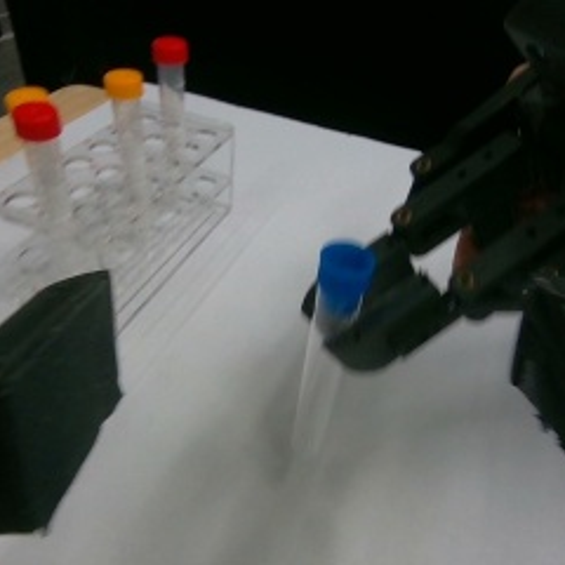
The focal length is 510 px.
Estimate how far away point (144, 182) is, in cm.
30.6
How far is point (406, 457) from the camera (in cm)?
25.9
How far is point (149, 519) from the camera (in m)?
0.228
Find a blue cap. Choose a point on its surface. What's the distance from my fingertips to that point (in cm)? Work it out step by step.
Where the fingertips would meet: at (311, 317), depth ≈ 11.4 cm
Blue cap: at (347, 269), depth ≈ 15.1 cm
Forward = object depth - fingertip depth = 15.1 - 11.4 = 3.7 cm
Right of the fingertips ≈ 1.4 cm
Down from the fingertips ≈ -1.2 cm
Straight-line distance = √(forward² + right² + down²) = √(3.7² + 1.4² + (-1.2)²) = 4.1 cm
